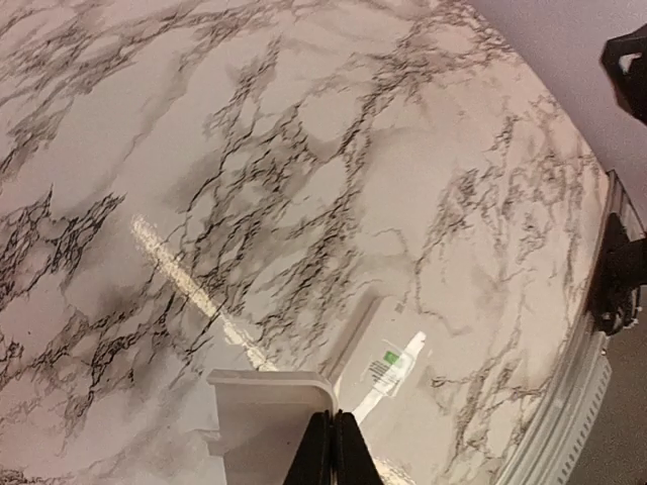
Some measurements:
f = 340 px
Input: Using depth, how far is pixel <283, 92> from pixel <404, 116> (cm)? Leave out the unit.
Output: 11.2
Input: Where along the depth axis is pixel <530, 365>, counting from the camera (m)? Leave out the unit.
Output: 0.280
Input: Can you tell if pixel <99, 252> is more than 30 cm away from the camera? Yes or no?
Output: no
